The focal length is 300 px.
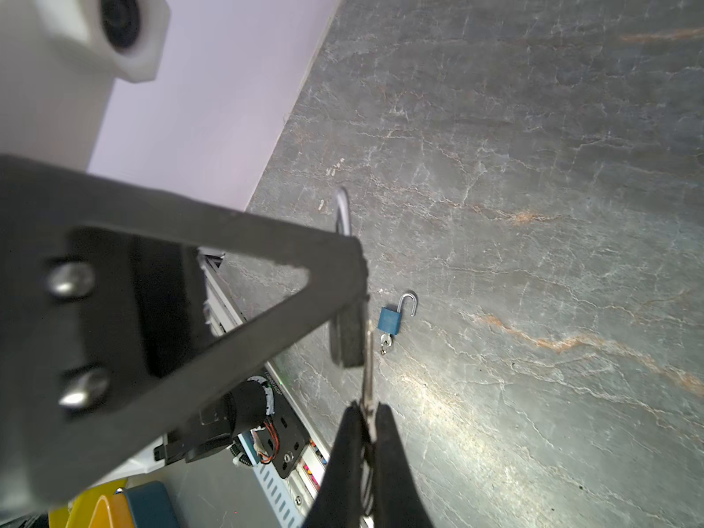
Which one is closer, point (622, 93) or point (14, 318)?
point (14, 318)

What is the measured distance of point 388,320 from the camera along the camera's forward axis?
13.70 inches

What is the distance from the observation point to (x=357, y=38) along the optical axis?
445 mm

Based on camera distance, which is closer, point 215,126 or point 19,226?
point 19,226

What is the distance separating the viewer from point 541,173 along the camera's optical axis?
27.9 cm

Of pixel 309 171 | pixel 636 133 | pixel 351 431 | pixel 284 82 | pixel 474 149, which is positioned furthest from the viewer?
pixel 284 82

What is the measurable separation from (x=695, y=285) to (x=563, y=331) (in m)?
0.093

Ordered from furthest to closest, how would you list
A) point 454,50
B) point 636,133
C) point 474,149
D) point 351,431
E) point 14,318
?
point 454,50 > point 474,149 > point 636,133 > point 351,431 > point 14,318

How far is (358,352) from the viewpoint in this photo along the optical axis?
0.084 m

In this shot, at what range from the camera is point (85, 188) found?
63 millimetres

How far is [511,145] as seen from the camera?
11.72 inches

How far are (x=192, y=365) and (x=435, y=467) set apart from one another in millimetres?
319

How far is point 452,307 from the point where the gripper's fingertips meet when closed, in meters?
0.243

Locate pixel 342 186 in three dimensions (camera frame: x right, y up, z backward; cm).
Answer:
(-1.3, 10.6, -42.8)

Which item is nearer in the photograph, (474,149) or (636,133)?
(636,133)

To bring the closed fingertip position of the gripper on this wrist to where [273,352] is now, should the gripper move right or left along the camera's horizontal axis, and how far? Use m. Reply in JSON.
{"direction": "left", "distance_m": 0.022}

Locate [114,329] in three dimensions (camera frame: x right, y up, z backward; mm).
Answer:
(-55, -14, -72)

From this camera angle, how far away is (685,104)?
22.3cm

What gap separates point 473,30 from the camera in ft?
1.103

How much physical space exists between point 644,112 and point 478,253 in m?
0.174

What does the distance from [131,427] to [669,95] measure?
0.385m

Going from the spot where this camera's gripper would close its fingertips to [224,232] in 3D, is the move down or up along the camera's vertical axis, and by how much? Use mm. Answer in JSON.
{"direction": "up", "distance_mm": 55}

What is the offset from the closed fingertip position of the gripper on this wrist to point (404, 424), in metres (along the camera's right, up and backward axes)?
(0.056, -0.119, -0.237)

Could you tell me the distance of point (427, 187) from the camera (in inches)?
13.71

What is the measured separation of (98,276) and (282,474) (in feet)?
1.451

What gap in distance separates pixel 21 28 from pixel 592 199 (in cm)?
34.5

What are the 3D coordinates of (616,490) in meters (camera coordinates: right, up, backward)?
(0.205, -0.164, -0.226)
